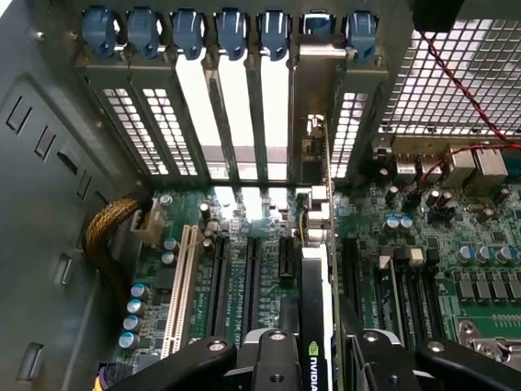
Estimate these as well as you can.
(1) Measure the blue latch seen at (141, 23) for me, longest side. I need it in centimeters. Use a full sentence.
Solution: The estimate for the length of the blue latch seen at (141, 23) is 2.1 cm.
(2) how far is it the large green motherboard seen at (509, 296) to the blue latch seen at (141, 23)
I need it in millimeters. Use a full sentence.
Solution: The large green motherboard seen at (509, 296) and the blue latch seen at (141, 23) sit about 254 mm from each other.
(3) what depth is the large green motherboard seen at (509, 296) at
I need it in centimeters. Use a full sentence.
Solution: From where the picture was taken, the large green motherboard seen at (509, 296) is about 21.9 cm away.
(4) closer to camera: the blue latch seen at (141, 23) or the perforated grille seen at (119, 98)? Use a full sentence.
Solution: Measured from the camera, the closer of the blue latch seen at (141, 23) and the perforated grille seen at (119, 98) is the blue latch.
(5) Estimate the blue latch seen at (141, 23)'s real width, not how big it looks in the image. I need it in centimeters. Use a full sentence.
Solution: The true width of the blue latch seen at (141, 23) is 1.3 cm.
